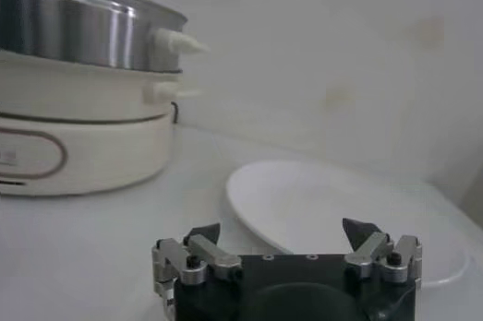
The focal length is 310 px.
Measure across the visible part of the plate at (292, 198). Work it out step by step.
True size ≈ 29.8 cm
Edge pixels: (227, 187), (462, 245)
Size in pixels = √((462 − 227)² + (245 − 187)²) = 242 px
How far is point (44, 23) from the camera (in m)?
0.278
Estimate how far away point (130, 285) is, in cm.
24.7
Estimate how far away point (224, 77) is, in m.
0.700
